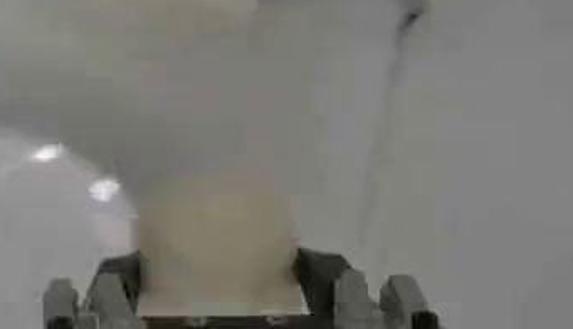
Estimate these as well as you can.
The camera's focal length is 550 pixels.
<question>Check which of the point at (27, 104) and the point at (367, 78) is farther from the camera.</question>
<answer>The point at (367, 78).</answer>
